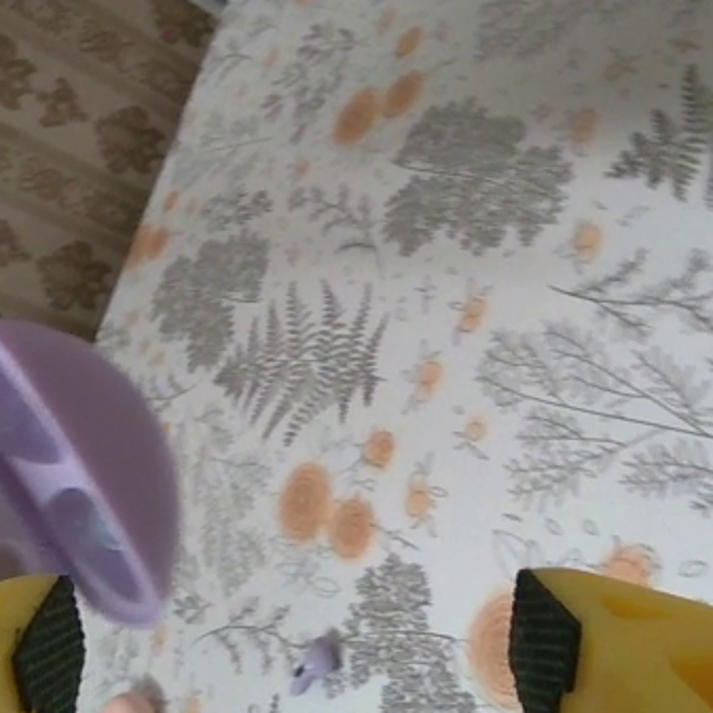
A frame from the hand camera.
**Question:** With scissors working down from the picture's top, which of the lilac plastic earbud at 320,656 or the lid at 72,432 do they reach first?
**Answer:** the lid

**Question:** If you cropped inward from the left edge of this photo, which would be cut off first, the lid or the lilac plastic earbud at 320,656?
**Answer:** the lid

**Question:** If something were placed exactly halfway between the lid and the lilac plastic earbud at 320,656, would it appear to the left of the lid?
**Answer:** no

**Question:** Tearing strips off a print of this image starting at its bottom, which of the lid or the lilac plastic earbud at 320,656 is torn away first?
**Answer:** the lilac plastic earbud

